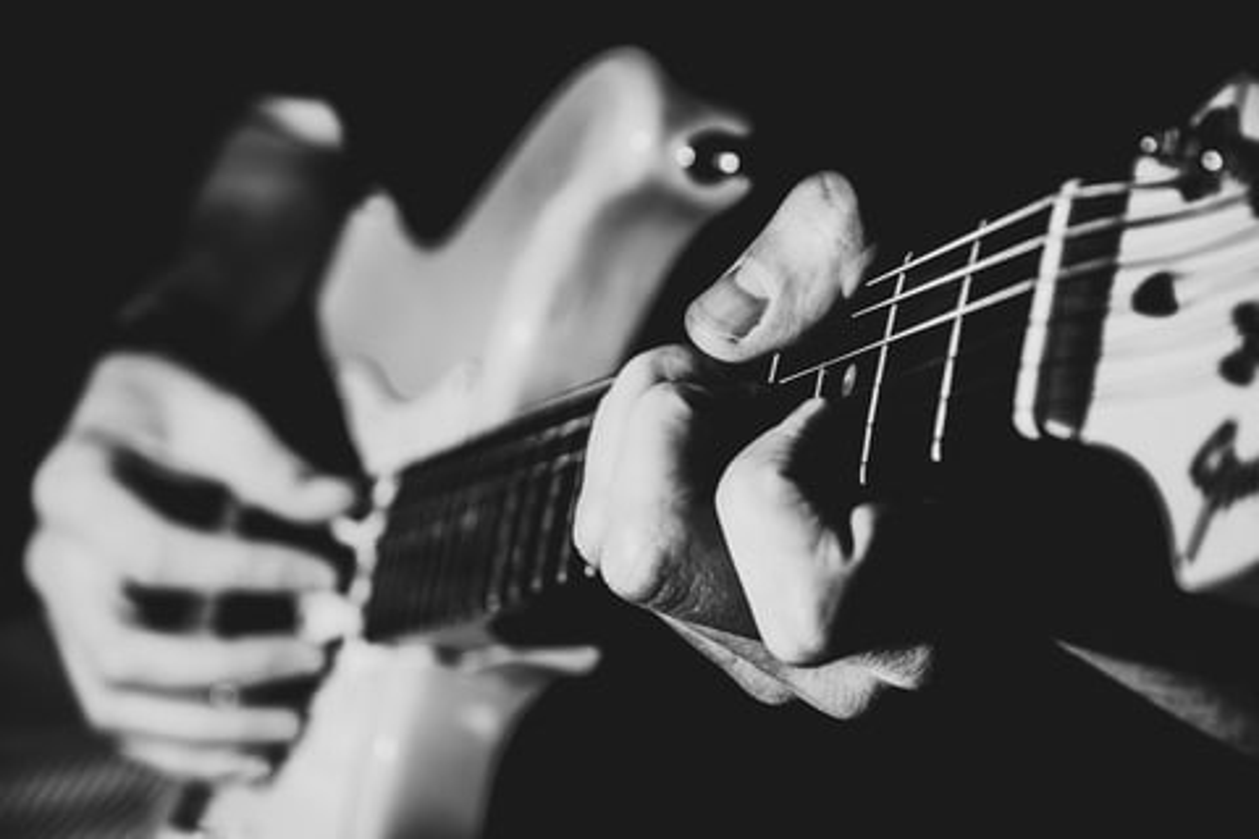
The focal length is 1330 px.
How far is the fret wire at (x=953, y=355) from where the picture was taken? Give it in mm.
228 mm
The fret wire at (x=953, y=355) — real length? Give it in mm.
42 mm
